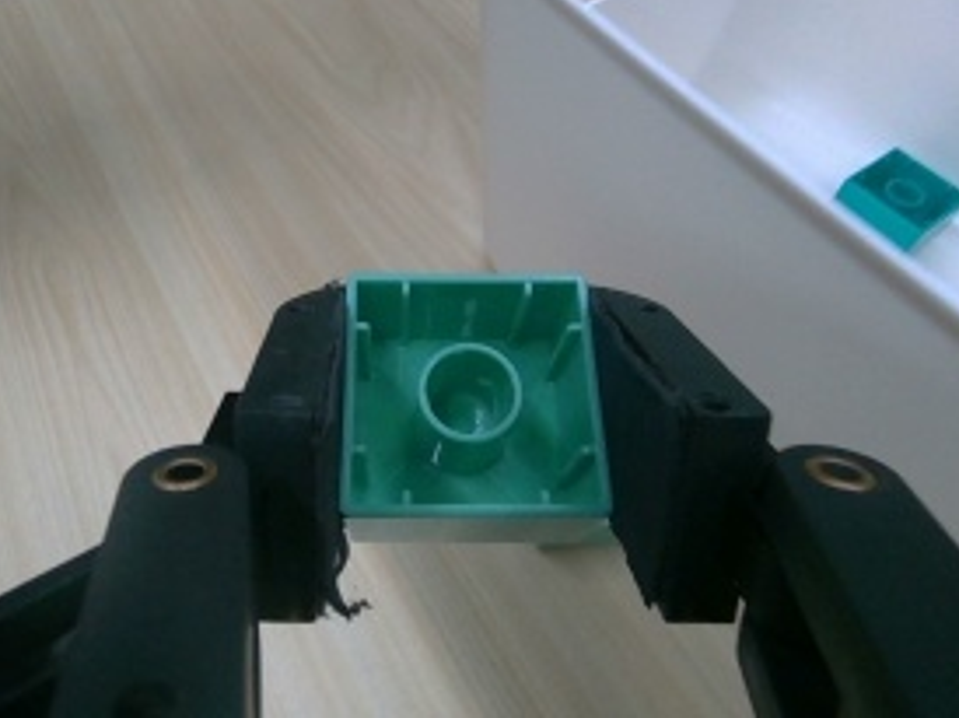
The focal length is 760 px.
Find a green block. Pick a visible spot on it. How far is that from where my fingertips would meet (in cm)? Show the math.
Where the fingertips would meet: pixel (457, 341), depth ~ 11.2 cm
Green block: pixel (897, 194), depth ~ 27.8 cm
Forward = object depth - fingertip depth = 27.8 - 11.2 = 16.6 cm
Right of the fingertips ~ 17.6 cm
Down from the fingertips ~ -4.4 cm
Distance = sqrt(forward**2 + right**2 + down**2) = sqrt(16.6**2 + 17.6**2 + (-4.4)**2) = 24.6 cm
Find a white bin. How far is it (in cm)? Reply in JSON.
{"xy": [908, 12], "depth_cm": 27.0}
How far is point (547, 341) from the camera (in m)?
0.110
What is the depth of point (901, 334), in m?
0.121
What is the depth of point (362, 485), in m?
0.089
